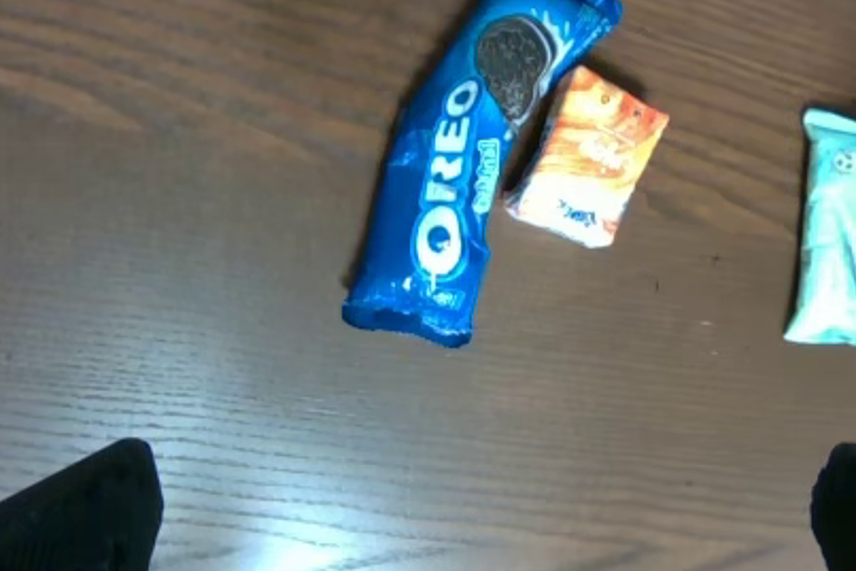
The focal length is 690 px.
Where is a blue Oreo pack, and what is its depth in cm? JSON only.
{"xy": [542, 20], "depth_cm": 30.5}
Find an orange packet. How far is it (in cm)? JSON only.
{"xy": [602, 130], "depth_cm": 31.6}
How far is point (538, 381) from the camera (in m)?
0.355
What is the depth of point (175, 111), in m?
0.296
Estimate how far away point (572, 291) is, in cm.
35.6
